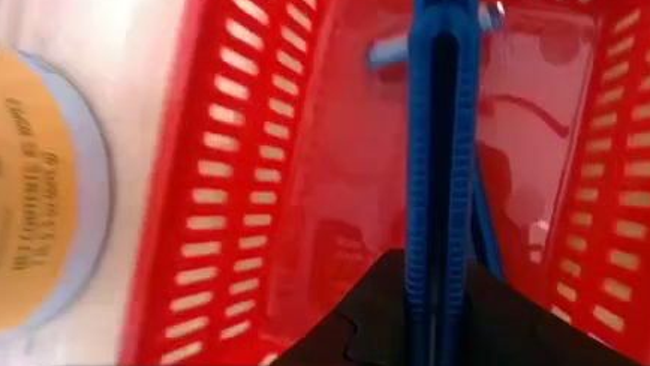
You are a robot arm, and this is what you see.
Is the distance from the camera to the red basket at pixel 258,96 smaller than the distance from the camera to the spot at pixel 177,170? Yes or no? no
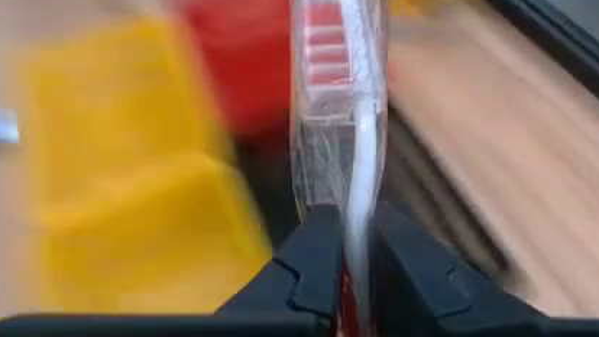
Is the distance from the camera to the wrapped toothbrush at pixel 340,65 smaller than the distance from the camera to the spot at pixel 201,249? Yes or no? yes
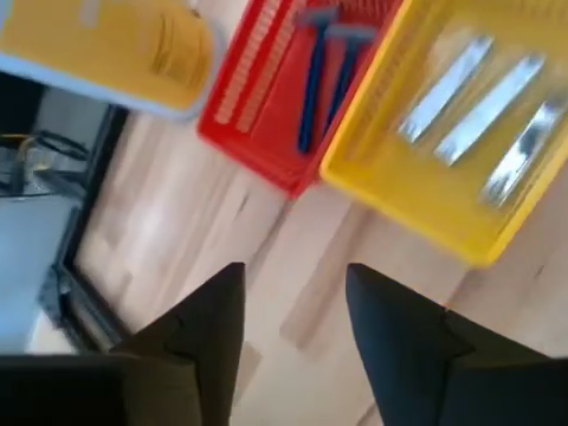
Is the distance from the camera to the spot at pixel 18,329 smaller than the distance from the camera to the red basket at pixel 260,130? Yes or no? no
